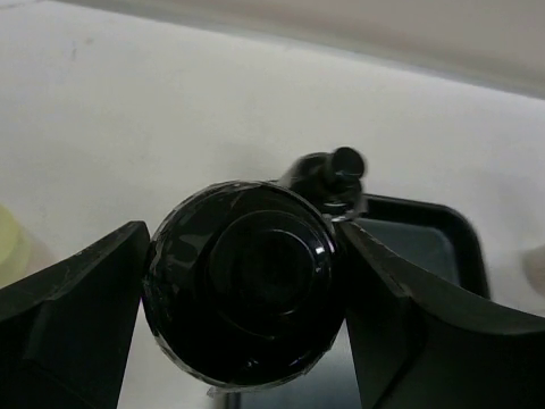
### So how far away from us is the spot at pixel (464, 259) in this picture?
I'd estimate 43.8 cm.

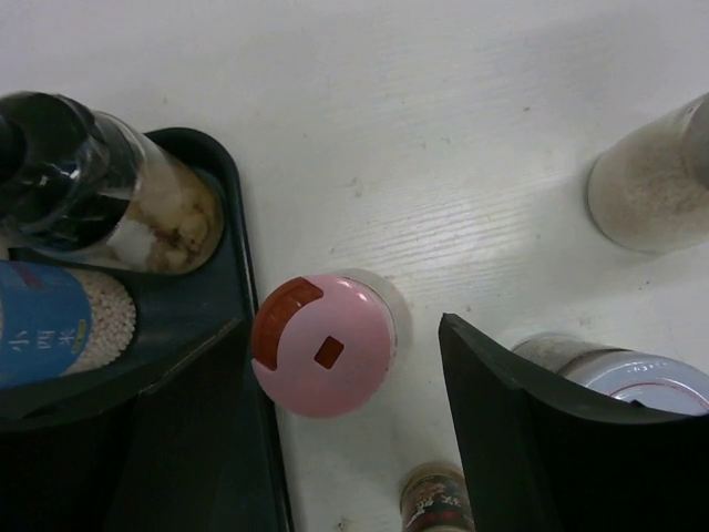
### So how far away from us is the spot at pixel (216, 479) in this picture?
I'd estimate 11.6 cm.

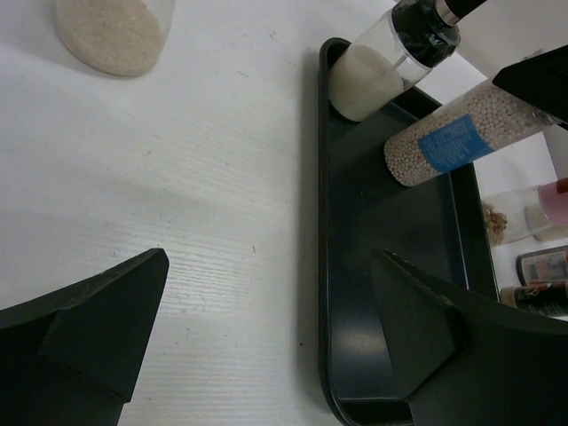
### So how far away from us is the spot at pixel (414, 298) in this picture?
I'd estimate 10.0 cm.

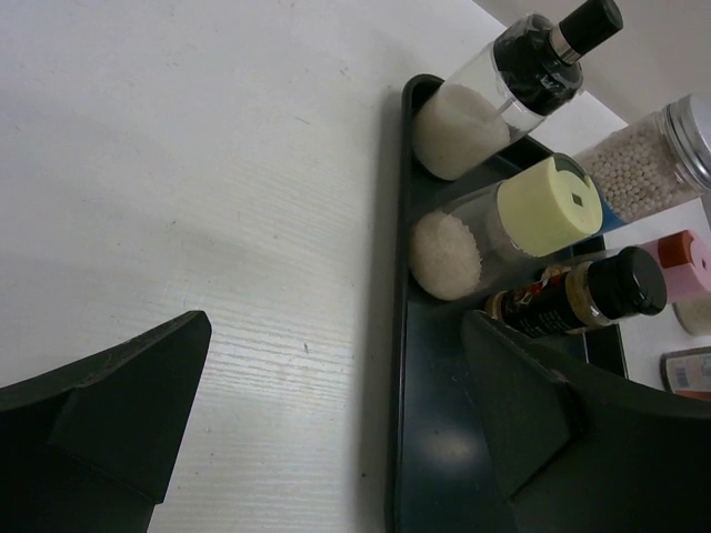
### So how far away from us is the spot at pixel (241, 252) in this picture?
I'd estimate 23.1 cm.

